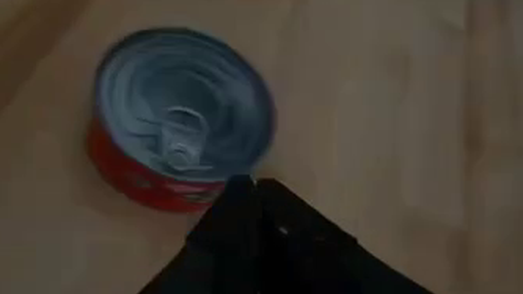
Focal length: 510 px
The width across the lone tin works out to 3.2 inches.
